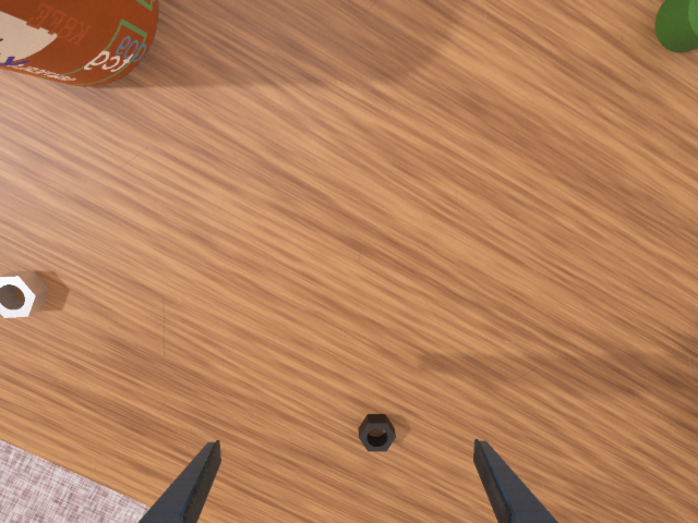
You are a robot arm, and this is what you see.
The camera is separated from the nut @ 380,440 by 9.1 in.
The estimated depth of point 120,25 from the camera is 6.3 in.
The distance between the lens and point 378,323 is 8.7 in.
Point 682,486 lies at roughly 9.5 in from the camera.
